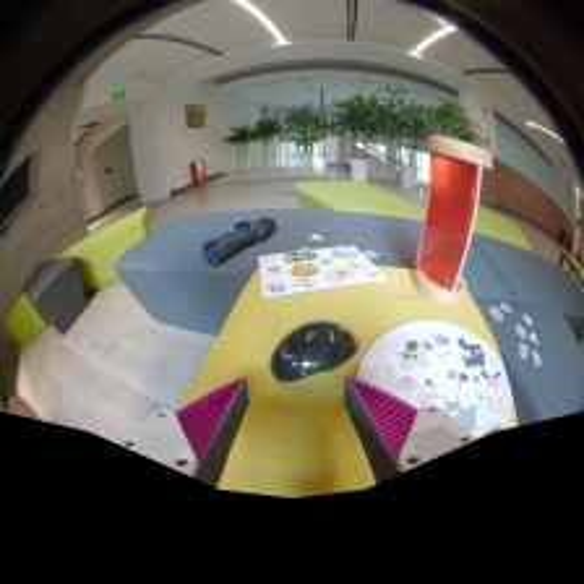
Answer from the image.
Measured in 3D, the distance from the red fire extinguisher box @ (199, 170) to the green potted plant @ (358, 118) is 351.9 centimetres.
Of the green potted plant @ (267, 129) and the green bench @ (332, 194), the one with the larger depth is the green potted plant.
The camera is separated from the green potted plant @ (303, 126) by 481.9 centimetres.
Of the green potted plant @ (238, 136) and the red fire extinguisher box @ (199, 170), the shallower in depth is the red fire extinguisher box.
